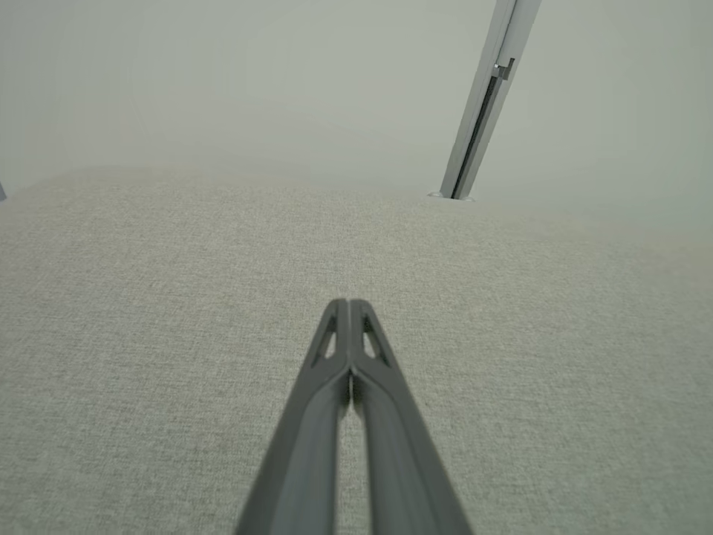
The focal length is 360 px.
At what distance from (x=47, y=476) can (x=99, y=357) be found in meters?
0.065

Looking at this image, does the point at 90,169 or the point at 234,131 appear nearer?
the point at 90,169

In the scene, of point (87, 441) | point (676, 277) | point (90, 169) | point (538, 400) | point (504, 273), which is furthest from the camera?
point (90, 169)

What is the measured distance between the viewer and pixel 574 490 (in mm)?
175

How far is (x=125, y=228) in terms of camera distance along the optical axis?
0.301 m

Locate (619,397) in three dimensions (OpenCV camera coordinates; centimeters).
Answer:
(16.8, 8.3, 22.1)

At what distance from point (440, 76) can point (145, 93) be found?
543 mm

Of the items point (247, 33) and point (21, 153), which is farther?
point (21, 153)

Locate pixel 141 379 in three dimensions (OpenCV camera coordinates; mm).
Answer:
(-114, 59, 188)

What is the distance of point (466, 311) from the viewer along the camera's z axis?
0.264 metres

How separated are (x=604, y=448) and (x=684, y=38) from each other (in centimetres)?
79.4

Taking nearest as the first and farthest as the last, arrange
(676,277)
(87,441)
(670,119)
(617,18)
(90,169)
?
(87,441) < (676,277) < (90,169) < (617,18) < (670,119)

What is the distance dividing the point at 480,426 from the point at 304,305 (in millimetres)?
131

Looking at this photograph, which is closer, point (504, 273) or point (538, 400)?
point (538, 400)

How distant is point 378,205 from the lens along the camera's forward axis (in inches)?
15.80

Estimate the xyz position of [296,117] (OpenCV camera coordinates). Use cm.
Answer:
(-11.4, -28.7, 70.4)

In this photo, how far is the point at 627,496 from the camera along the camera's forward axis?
0.576 ft

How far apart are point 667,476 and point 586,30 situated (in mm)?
714

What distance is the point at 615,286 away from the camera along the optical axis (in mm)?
322

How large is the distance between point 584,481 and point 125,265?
1.044ft

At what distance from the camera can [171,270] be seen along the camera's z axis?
0.853 feet

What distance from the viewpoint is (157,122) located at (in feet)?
2.311

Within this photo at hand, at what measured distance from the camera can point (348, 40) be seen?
632mm
